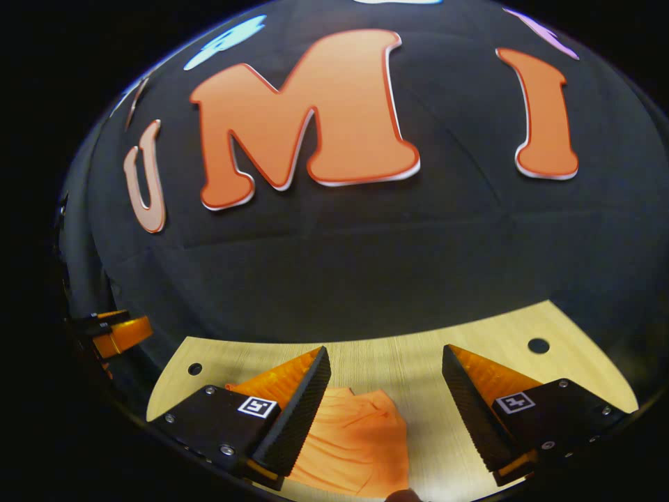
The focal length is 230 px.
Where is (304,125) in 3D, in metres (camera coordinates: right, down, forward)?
(-0.048, -0.186, 0.251)

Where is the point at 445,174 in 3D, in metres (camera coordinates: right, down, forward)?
(0.145, -0.120, 0.260)

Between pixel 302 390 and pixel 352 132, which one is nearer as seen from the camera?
pixel 302 390

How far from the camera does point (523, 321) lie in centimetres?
34.8

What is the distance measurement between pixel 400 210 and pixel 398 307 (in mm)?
205

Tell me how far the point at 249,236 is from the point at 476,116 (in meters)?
0.399

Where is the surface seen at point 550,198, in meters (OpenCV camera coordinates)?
(0.358, -0.110, 0.237)

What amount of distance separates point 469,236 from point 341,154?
235 mm

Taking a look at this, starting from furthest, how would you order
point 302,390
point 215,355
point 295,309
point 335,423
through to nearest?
point 215,355 > point 295,309 > point 335,423 > point 302,390

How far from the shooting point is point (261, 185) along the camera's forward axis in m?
0.303

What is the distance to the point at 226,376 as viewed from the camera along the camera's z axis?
40.5 cm

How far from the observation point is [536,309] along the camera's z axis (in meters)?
0.358

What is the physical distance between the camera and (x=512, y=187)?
0.808 ft

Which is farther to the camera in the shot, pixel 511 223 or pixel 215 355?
pixel 215 355

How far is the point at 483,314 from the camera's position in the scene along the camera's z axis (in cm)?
38.4

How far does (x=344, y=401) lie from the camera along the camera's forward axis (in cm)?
31.2

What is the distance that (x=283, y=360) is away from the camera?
17.70 inches

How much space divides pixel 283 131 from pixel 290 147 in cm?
3.0

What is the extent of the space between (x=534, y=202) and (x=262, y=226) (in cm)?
44.8

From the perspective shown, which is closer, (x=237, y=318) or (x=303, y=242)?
(x=303, y=242)

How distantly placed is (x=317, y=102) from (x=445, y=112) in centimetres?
17.0

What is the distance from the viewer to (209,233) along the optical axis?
0.359 m

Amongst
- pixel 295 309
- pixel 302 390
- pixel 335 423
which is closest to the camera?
pixel 302 390
